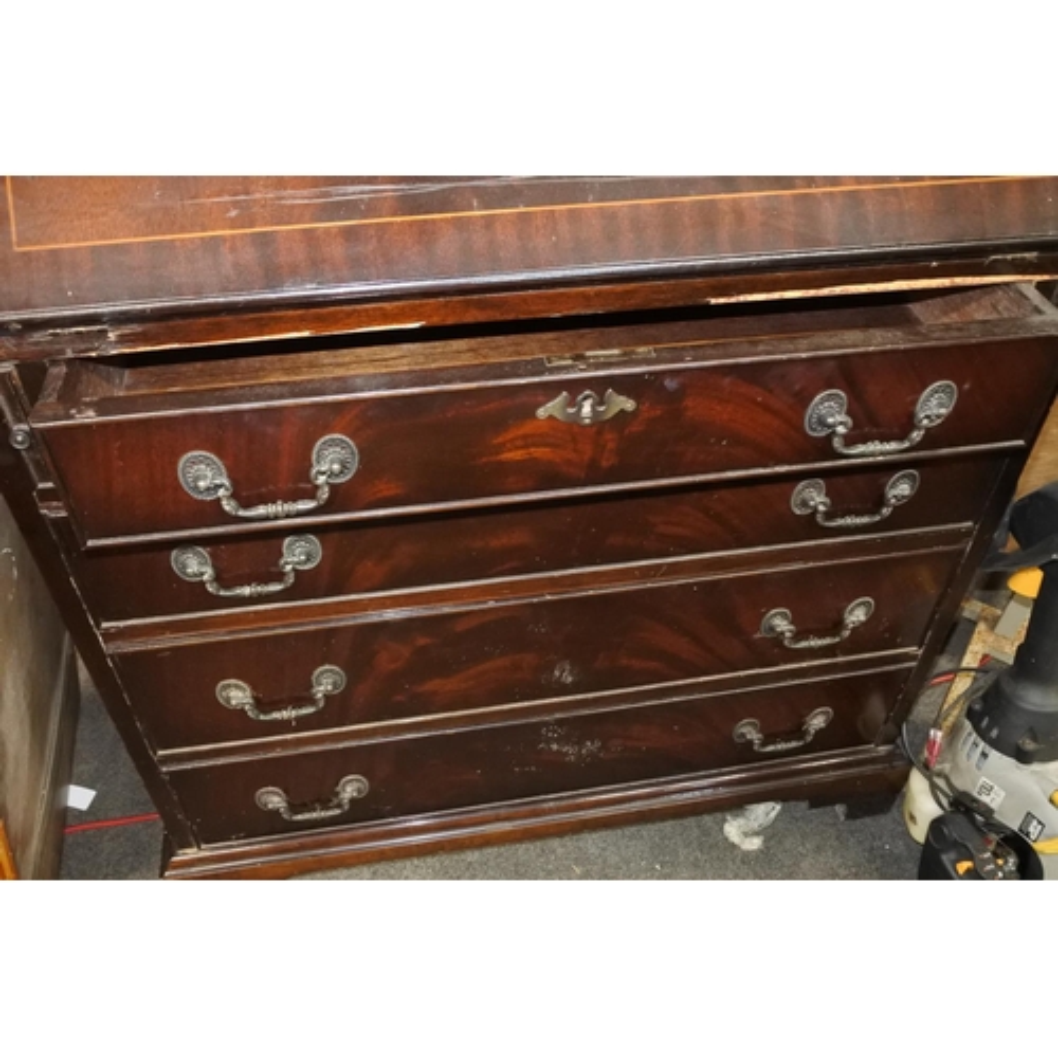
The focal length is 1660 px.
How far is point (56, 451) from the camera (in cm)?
115.2
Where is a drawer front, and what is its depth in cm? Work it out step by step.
Location: (540, 540)
Opposite edges: (83, 591), (997, 477)
Size in pixels = √((997 − 83)² + (591 − 477)²) = 921 px
Actual size ≈ 74.0 cm
Distance from the camera = focal length × actual size / size in pixels = 1660 × 74.0 / 921 = 133.4 cm
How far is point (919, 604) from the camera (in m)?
1.484
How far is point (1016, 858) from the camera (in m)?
1.575
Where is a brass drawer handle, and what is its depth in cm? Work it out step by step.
Location: (320, 475)
Opposite edges: (185, 489), (356, 468)
Size in pixels = √((356 − 185)² + (489 − 468)²) = 172 px
Actual size ≈ 12.5 cm
Distance from the camera = focal length × actual size / size in pixels = 1660 × 12.5 / 172 = 120.6 cm
